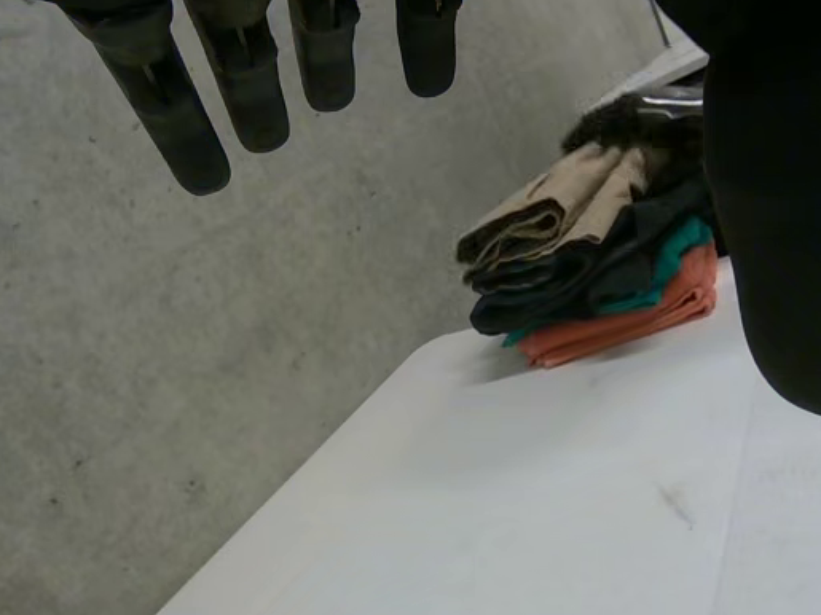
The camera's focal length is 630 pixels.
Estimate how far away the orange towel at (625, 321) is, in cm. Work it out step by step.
Real size ≈ 20.1 cm
Opposite edges: (540, 366), (716, 273)
Apparent size = √((716 - 540)² + (366 - 273)²) = 199 px
Distance from the camera = focal length · real size / apparent size = 630 · 20.1 / 199 = 63.6 cm
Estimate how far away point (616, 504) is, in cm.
43.5
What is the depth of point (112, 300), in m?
0.656
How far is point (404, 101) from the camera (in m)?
1.113
